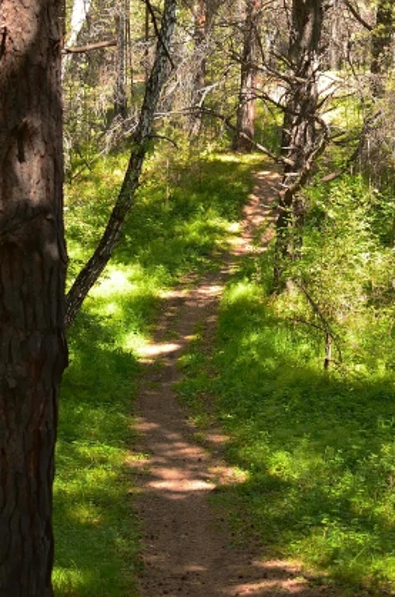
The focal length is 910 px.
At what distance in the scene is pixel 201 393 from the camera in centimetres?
1331

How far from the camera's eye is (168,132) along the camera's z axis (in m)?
25.2

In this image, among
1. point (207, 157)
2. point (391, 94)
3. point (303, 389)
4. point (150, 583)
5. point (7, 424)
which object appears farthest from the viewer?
point (207, 157)

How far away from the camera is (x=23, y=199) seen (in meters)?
5.06

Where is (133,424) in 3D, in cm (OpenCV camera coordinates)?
(-84, 165, 1221)

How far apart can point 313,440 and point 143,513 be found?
7.48ft

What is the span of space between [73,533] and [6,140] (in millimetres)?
4579

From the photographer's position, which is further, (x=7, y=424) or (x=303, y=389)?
(x=303, y=389)

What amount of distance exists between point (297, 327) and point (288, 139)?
3.79 meters

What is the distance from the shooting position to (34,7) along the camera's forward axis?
16.4 feet

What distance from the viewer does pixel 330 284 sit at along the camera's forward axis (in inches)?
550

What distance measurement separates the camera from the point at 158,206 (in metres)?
23.4

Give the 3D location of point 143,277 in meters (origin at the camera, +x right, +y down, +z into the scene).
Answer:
(-1.11, -0.43, 18.79)

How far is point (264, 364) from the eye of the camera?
44.1ft

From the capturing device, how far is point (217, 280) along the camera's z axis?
19439mm

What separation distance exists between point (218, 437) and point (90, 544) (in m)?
3.67

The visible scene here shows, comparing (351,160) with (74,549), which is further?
(351,160)

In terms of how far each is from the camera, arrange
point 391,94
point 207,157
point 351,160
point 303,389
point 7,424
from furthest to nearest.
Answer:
1. point 207,157
2. point 391,94
3. point 351,160
4. point 303,389
5. point 7,424

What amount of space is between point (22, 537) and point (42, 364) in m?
0.99

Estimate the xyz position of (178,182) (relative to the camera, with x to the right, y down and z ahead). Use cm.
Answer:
(-50, -314, 2453)

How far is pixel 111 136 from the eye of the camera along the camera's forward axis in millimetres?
15560

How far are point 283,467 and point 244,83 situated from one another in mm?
16434

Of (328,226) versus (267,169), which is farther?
(267,169)
